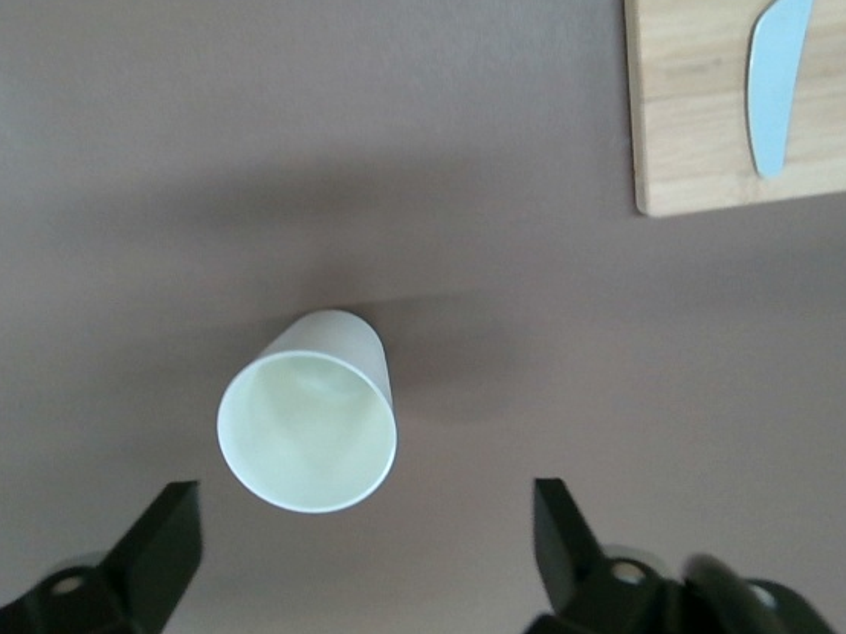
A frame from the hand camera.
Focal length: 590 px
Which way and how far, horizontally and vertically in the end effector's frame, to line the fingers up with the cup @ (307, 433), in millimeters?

37 millimeters to the left, 34 millimeters down

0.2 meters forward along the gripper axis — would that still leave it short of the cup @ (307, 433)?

No

